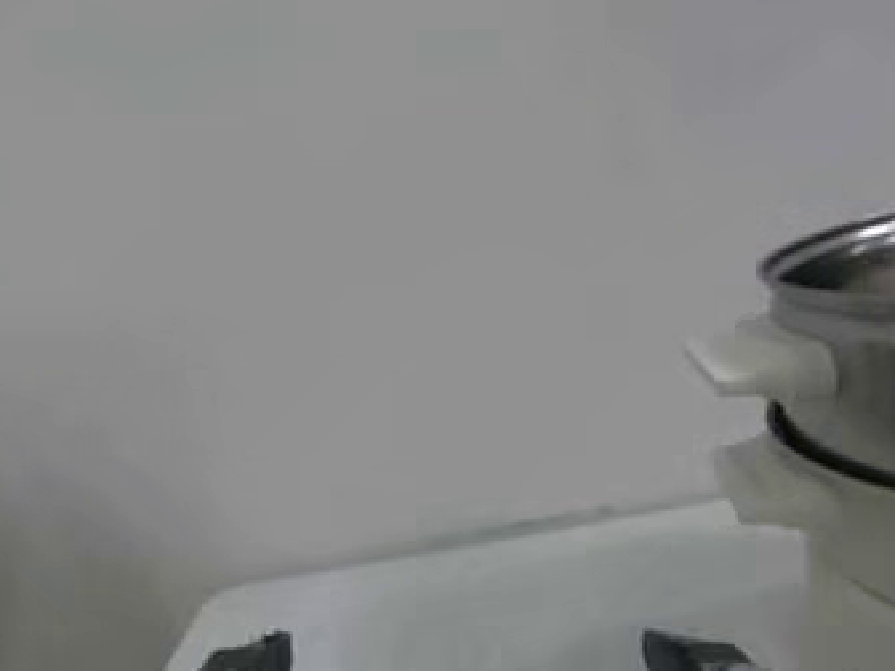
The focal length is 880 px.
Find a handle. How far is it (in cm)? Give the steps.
Position in the image: (755, 360)
Opposite edges: (693, 359), (832, 359)
Size in the image = 832 − 693 = 139 px
Actual size ≈ 5.6 cm
Distance from the camera = focal length × actual size ÷ size in the image = 880 × 5.6 ÷ 139 = 35.5 cm
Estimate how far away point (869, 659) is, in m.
0.37
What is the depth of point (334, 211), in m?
0.66
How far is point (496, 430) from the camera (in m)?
0.70
